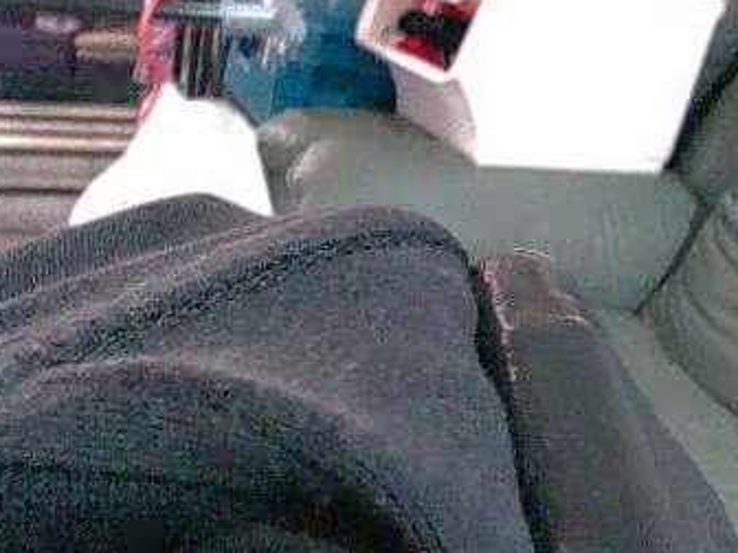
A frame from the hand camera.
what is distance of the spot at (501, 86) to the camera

Relative to the camera, the spot at (501, 86) sits at a depth of 111.2 centimetres.

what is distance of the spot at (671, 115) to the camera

Relative to the camera, the spot at (671, 115) sits at a depth of 123.7 centimetres.

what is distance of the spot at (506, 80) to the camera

Relative to the camera, the spot at (506, 80) sits at a depth of 110.8 centimetres.

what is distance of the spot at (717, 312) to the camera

Relative to the camera, the spot at (717, 312) sits at a depth of 106.4 centimetres.

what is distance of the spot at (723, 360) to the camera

Relative to the camera, the spot at (723, 360) sits at a depth of 103.7 centimetres.

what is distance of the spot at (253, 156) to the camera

Relative to the camera, the spot at (253, 156) sits at a depth of 83.4 centimetres.

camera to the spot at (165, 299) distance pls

The z-distance from the camera to the spot at (165, 299) is 6.8 centimetres.

